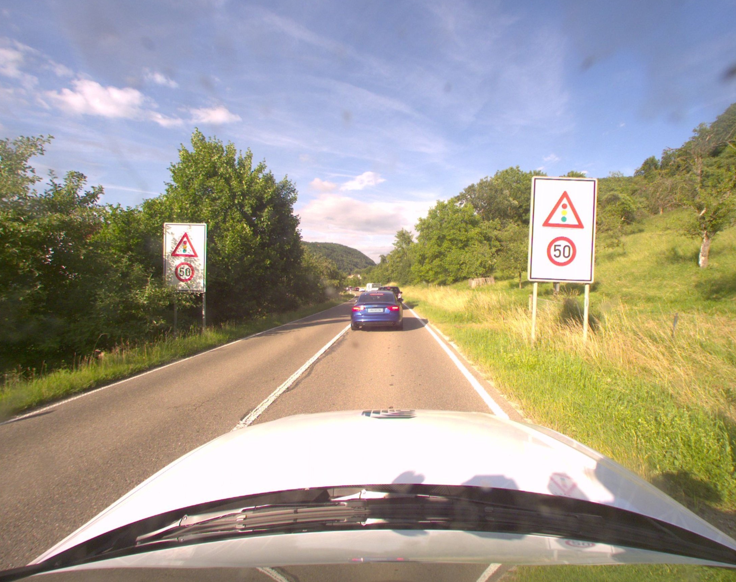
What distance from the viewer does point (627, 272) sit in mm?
20007

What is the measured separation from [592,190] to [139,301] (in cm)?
1014

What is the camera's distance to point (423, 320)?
14.2 meters

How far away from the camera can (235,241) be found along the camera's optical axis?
12203 millimetres

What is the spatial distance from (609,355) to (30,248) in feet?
39.0

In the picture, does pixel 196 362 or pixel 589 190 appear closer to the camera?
pixel 589 190

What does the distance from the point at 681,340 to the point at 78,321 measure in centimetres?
1388

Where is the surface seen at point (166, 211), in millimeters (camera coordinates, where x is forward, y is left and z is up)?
(12639, 7540, 2956)

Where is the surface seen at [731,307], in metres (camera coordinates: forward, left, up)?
(10.26, -12.09, -0.54)

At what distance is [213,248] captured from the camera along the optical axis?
12776 millimetres

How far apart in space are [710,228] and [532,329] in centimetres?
1772

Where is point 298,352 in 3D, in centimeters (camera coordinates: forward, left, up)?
(780, 162, -142)

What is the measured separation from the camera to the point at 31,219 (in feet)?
24.3

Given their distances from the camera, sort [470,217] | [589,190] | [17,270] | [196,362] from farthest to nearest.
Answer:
[470,217] > [17,270] > [196,362] > [589,190]

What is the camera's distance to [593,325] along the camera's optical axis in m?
8.77

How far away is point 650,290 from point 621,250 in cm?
2088

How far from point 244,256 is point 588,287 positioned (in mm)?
21206

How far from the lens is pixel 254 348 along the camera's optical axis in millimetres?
8362

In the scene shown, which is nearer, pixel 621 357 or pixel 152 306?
pixel 621 357

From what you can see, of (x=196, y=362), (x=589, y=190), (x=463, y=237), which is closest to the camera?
(x=589, y=190)

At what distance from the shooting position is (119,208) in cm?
1352

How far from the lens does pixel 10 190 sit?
23.1ft
